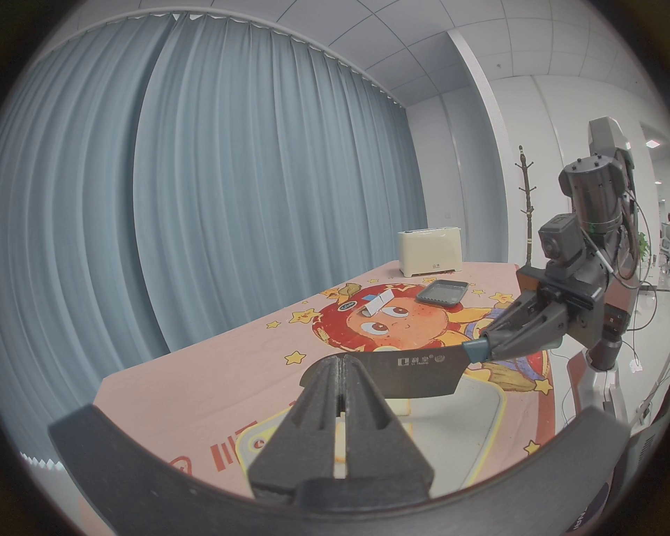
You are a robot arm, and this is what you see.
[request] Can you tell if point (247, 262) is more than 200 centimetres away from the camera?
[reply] No.
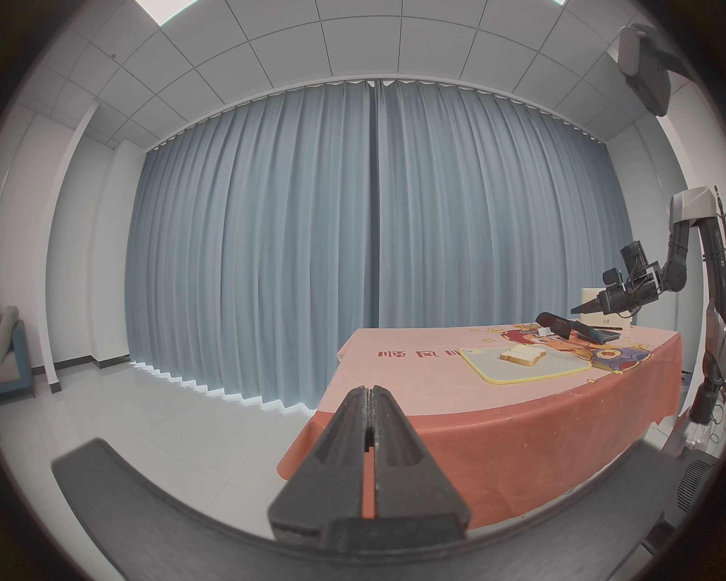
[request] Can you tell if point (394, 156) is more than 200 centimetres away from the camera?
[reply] No.
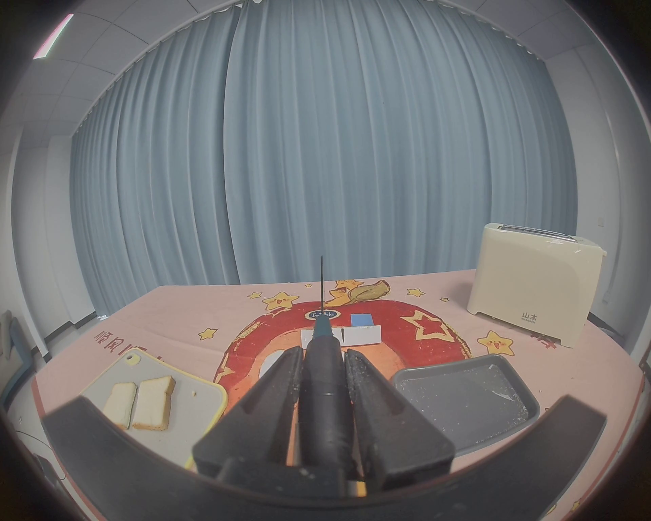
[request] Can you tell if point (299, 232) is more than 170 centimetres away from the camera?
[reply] No.
